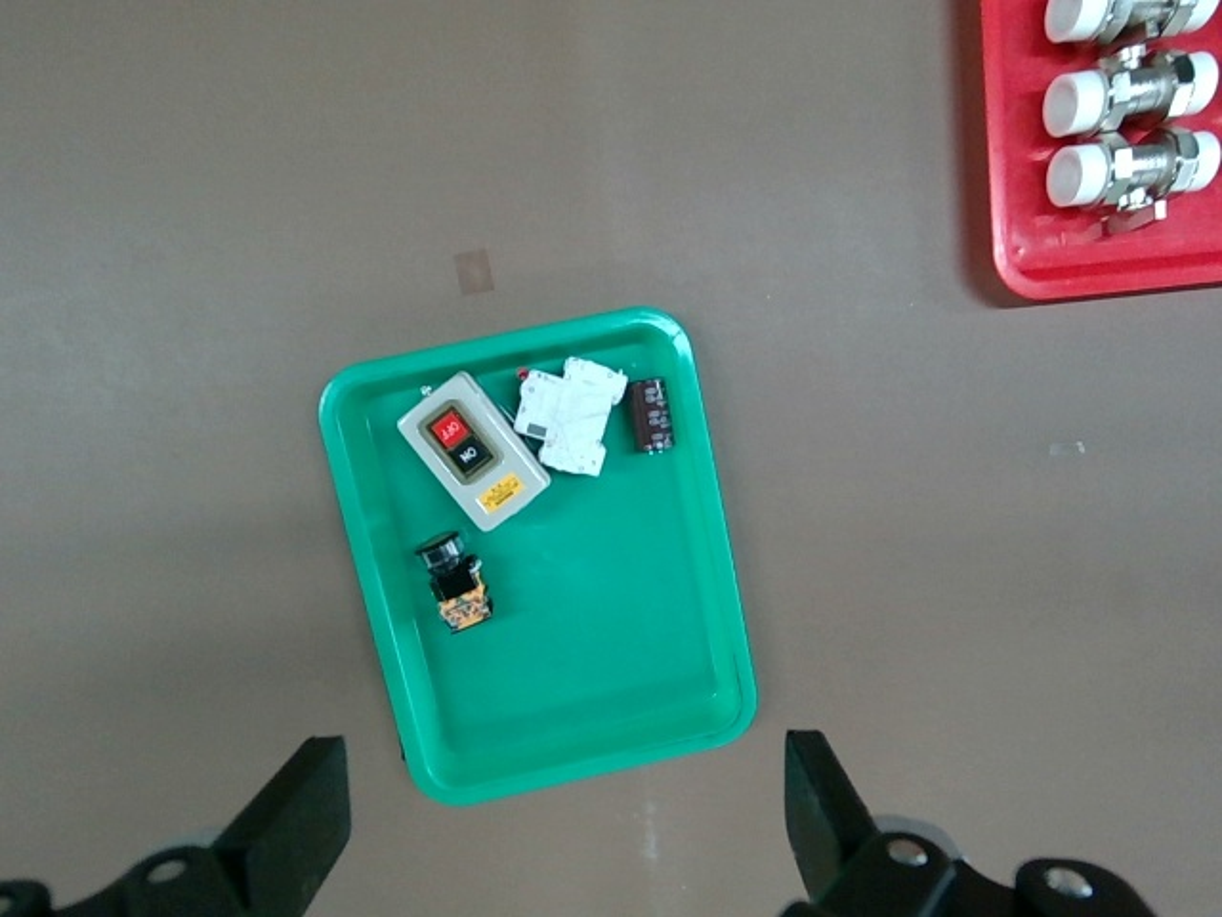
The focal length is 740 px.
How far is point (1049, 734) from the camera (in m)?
0.607
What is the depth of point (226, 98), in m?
0.501
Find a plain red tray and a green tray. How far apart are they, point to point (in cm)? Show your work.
Plain red tray: pixel (1051, 253), depth ~ 55.6 cm
Green tray: pixel (608, 663), depth ~ 56.7 cm
Offset in the image plane ~ 45.9 cm
Depth offset = 56.7 - 55.6 = 1.1 cm
Total distance = sqrt(offset in the image plane**2 + depth offset**2) = sqrt(45.9**2 + 1.1**2) = 45.9 cm
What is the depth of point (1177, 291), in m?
0.568
